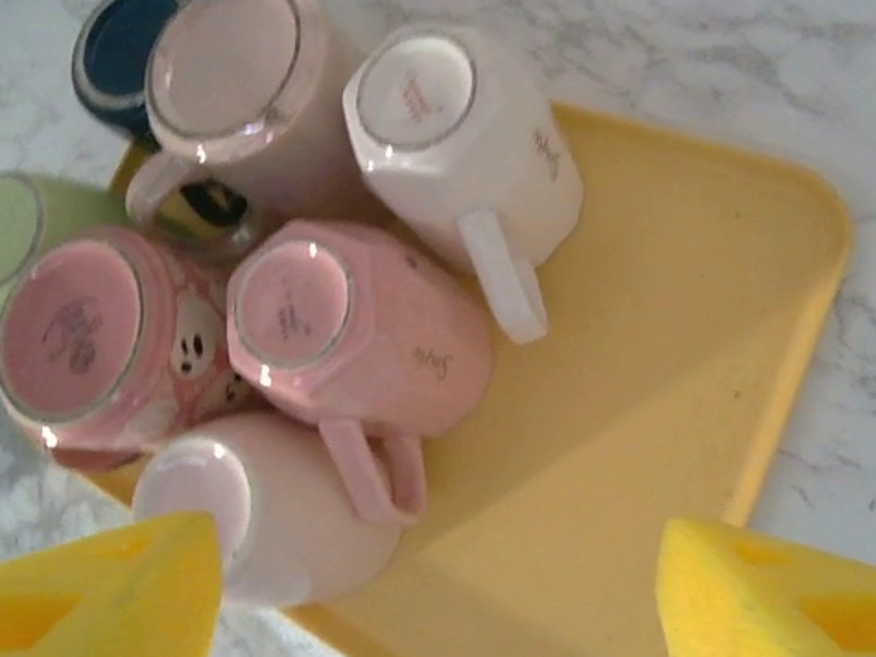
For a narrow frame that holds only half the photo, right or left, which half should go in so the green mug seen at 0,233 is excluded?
Right.
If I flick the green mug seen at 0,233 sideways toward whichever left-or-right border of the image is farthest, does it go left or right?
Right.
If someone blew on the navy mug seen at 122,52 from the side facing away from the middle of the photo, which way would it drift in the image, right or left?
Right.
